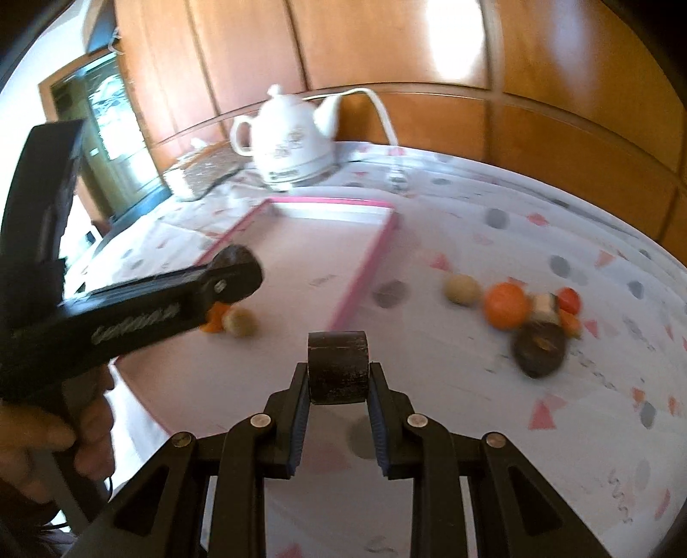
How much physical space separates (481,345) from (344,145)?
1.547 ft

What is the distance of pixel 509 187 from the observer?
1.104ft

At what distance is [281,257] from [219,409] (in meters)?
0.176

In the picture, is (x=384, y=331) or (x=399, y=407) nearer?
(x=399, y=407)

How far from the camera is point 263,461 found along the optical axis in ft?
0.209

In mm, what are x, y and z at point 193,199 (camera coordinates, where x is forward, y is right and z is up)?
(538, -346, 240)

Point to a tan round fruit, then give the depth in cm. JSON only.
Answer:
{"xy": [462, 290], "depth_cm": 20.7}

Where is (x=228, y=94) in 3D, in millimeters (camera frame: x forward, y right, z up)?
(546, -314, 596)

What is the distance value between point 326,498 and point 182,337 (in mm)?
202

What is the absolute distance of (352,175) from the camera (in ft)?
1.407

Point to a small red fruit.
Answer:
(569, 301)

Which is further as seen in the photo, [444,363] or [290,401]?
[444,363]

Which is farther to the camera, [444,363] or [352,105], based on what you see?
[352,105]

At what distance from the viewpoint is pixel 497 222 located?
0.895 feet

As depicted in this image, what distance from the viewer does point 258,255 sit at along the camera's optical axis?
30.3 centimetres

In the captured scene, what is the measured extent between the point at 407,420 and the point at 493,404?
121mm

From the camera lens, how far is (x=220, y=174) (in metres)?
0.565

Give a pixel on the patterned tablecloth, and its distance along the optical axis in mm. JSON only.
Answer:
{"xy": [537, 241], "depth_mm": 248}

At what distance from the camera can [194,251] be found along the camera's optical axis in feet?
1.167

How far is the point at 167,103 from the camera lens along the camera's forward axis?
69.0 cm
